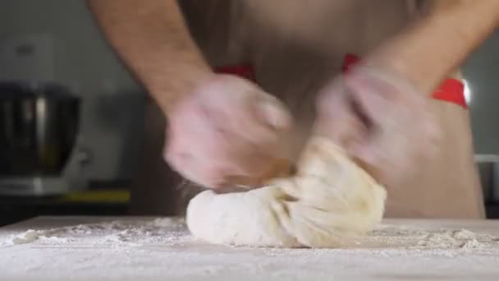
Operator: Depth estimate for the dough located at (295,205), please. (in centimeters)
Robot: roughly 120.6 centimeters
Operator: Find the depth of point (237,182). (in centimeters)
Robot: roughly 122.2 centimeters
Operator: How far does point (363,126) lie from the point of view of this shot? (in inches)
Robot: roughly 46.6 inches
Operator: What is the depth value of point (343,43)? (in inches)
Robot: roughly 60.9 inches
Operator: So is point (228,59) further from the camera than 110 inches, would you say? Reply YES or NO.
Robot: NO
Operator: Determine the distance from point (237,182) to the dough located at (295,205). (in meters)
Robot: roughly 0.063 meters
